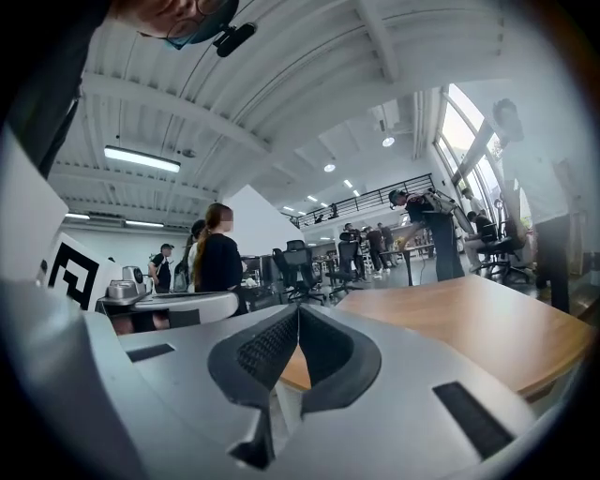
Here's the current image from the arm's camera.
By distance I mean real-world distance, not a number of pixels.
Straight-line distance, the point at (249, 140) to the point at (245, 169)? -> 0.70 m
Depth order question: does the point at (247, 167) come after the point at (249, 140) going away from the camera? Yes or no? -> yes
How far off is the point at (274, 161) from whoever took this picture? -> 2.00 m
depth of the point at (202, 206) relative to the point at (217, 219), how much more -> 2.60 m
